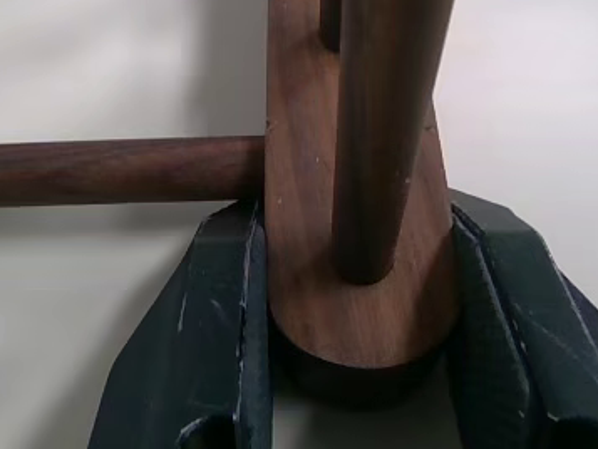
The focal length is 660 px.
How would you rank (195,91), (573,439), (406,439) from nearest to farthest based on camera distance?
(573,439) < (406,439) < (195,91)

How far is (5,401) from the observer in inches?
3.68

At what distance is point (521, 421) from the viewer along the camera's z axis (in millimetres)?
64

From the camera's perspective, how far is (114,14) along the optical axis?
13.5 cm

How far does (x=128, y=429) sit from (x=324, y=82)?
2.20 inches

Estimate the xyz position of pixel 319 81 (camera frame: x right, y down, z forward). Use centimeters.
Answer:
(0.3, -2.1, 9.7)

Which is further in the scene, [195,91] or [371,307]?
[195,91]

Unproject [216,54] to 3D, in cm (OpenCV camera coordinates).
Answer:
(-1.6, -3.4, 12.8)

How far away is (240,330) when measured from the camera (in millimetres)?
67

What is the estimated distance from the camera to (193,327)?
6.8 cm

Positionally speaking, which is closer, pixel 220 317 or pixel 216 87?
pixel 220 317

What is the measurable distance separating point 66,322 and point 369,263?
4.9 centimetres

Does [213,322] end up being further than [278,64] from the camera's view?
No

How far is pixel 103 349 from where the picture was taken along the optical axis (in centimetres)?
9.7

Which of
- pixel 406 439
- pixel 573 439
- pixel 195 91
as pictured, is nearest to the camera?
pixel 573 439

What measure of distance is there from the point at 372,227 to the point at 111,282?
0.05 m

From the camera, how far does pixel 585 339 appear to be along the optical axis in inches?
2.62

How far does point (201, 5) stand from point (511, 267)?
91 millimetres

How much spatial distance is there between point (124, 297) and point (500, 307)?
5.7 cm

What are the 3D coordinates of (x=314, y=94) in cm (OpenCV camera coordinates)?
(0.2, -1.9, 9.6)

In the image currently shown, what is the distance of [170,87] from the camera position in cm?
12.3

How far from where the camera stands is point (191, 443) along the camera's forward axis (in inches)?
2.46

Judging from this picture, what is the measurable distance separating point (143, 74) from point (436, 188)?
66 millimetres
